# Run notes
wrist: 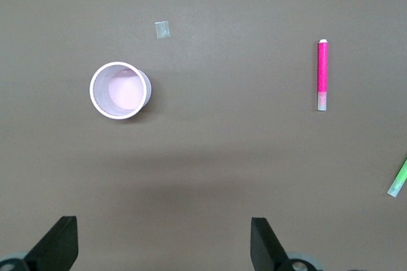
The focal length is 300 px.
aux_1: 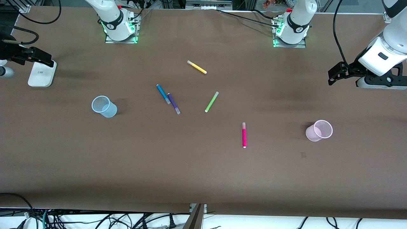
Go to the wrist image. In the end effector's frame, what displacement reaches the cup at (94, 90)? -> Left: 131mm, up: 71mm, forward: 306mm.
